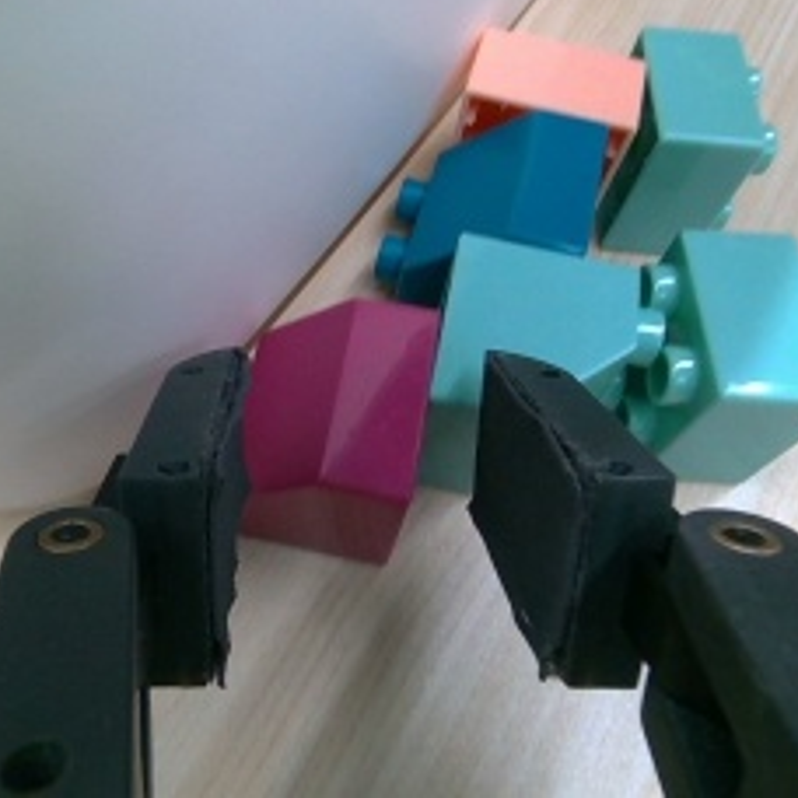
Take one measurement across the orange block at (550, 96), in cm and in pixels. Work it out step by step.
Actual span ≈ 3.1 cm
Edge pixels: (471, 77), (638, 118)
Apparent span = √((638 − 471)² + (118 − 77)²) = 172 px
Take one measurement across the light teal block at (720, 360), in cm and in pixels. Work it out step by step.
Actual span ≈ 4.0 cm
Edge pixels: (678, 238), (757, 466)
Apparent span = √((757 − 678)² + (466 − 238)²) = 241 px
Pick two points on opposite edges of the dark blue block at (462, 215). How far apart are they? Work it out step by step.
Actual span ≈ 4.1 cm
Edge pixels: (384, 243), (598, 168)
Apparent span = √((598 − 384)² + (243 − 168)²) = 227 px
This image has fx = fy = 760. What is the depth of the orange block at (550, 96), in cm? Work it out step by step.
Distance from the camera = focal length × actual span / apparent span = 760 × 3.1 / 172 = 13.7 cm
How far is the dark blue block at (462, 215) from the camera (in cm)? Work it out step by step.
Distance from the camera = focal length × actual span / apparent span = 760 × 4.1 / 227 = 13.7 cm
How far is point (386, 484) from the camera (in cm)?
8.9
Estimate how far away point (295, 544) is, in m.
0.128
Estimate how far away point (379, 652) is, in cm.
12.1
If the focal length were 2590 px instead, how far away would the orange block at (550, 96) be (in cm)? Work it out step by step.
Distance from the camera = focal length × actual span / apparent span = 2590 × 3.1 / 172 = 46.7 cm
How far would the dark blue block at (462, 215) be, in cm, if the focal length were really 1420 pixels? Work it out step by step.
Distance from the camera = focal length × actual span / apparent span = 1420 × 4.1 / 227 = 25.6 cm
